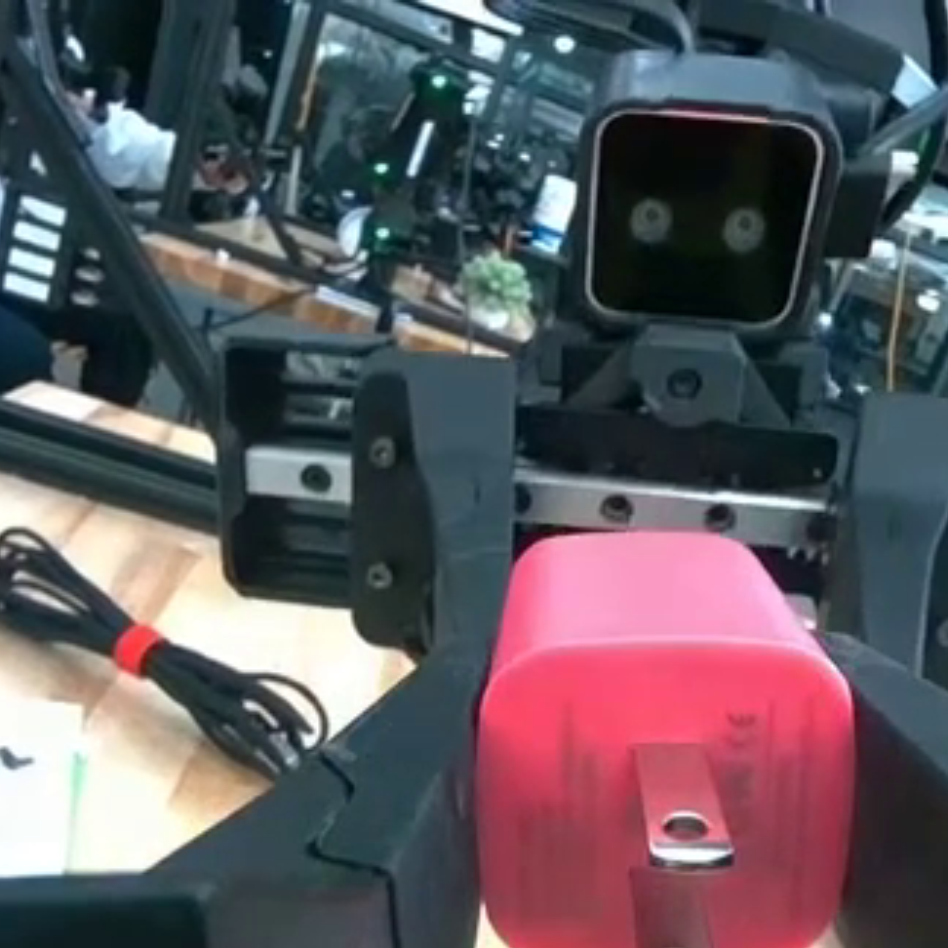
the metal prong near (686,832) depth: 77 millimetres
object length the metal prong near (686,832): 11 millimetres
